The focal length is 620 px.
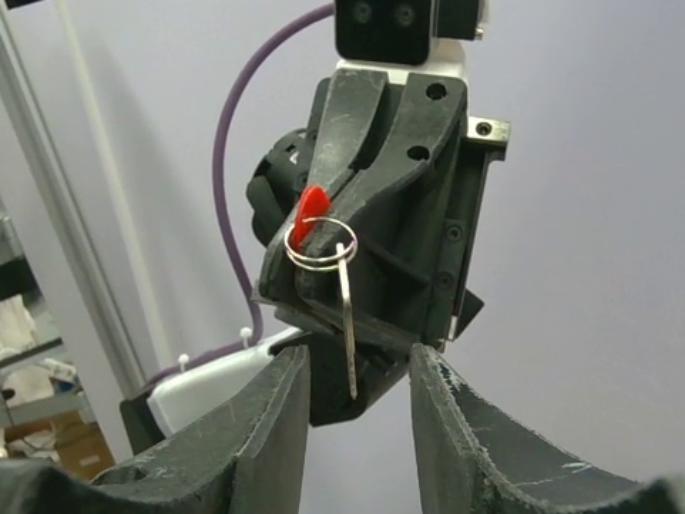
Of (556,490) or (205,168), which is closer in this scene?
(556,490)

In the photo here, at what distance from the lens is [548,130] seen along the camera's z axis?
0.70 m

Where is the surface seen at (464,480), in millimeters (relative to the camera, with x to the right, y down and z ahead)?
(15, 26, 72)

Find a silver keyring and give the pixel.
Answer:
(322,242)

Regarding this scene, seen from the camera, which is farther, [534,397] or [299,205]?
[534,397]

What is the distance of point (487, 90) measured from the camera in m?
0.70

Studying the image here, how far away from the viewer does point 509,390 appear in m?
0.77

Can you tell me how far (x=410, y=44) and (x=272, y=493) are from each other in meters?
0.21

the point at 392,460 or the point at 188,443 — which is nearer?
the point at 188,443

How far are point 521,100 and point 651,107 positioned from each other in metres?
0.14

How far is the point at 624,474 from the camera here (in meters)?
0.77

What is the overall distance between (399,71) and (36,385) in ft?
3.68

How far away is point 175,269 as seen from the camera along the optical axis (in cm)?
86.5

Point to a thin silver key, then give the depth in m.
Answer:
(349,325), 0.177 m

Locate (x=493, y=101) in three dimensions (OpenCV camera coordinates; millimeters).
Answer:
(172, -176, 705)

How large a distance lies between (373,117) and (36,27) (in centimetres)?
81.6

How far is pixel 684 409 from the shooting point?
29.20 inches

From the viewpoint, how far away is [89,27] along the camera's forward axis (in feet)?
2.71

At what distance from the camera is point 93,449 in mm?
1212
